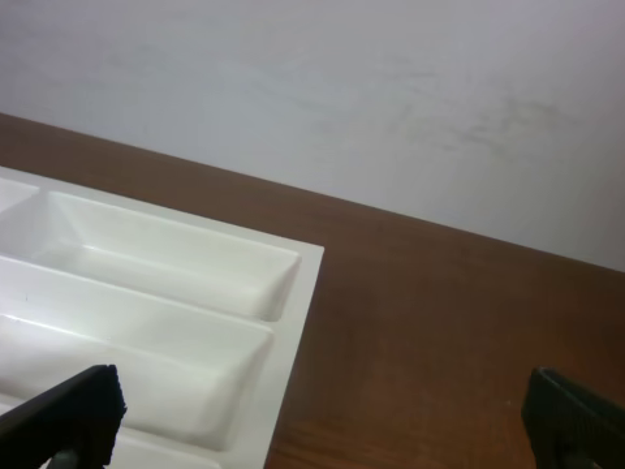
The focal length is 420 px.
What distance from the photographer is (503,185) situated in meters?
0.58

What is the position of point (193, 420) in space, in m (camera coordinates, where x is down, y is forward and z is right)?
(0.118, 0.269, -0.076)

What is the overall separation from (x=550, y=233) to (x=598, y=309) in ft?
0.45

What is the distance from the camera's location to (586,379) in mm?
380

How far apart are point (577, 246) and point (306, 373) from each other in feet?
1.59

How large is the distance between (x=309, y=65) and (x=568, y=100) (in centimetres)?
33.3

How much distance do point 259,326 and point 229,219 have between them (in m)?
0.24

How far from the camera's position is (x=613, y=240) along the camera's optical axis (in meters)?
0.59

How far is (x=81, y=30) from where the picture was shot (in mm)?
586

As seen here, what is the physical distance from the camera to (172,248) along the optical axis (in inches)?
15.53

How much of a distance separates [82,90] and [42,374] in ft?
1.61

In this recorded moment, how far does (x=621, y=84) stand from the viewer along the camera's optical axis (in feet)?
1.65

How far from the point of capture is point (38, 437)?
69 mm

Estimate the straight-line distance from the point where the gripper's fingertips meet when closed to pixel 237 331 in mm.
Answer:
210

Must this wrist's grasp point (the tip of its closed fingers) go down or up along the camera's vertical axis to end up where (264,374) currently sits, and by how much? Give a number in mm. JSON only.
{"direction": "down", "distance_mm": 51}

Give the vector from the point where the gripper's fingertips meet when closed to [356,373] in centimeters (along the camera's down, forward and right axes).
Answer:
(7.5, 23.9, 3.3)

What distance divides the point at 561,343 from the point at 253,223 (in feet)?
1.18

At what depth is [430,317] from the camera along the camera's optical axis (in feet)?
1.37

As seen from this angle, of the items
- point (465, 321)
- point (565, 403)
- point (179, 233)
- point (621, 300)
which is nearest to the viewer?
point (565, 403)

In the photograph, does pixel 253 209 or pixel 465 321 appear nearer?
pixel 465 321

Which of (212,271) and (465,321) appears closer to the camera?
(212,271)

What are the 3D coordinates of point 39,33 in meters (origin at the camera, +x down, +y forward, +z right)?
(-0.285, 0.597, -0.386)

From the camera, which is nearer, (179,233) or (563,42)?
(179,233)

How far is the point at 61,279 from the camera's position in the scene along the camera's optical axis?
11.85 inches

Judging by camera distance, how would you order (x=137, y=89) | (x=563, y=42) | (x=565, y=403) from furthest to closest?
1. (x=137, y=89)
2. (x=563, y=42)
3. (x=565, y=403)

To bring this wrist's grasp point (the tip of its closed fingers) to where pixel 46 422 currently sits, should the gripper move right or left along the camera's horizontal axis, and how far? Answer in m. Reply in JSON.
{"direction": "left", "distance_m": 0.046}

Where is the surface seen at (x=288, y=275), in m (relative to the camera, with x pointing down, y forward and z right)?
(0.037, 0.378, -0.021)
